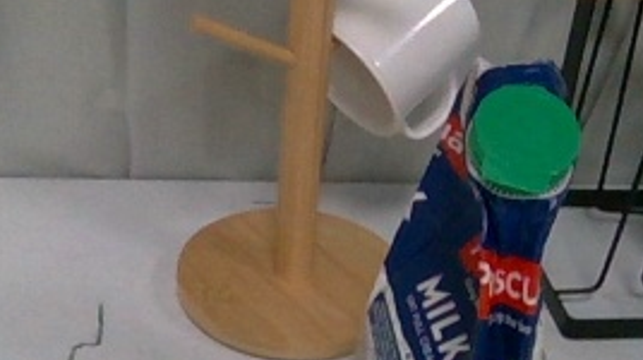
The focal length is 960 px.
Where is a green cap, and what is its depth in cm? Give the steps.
Pixel: (524, 140)
Edge pixels: (471, 139), (579, 139)
Apparent span = 579 - 471 = 108 px
Actual span ≈ 2.9 cm
Distance from the camera = focal length · actual span / apparent span = 960 · 2.9 / 108 = 25.8 cm
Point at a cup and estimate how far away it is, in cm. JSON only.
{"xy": [406, 22], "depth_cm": 45.6}
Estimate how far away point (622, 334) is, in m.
0.502
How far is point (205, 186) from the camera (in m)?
0.620
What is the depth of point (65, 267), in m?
0.545
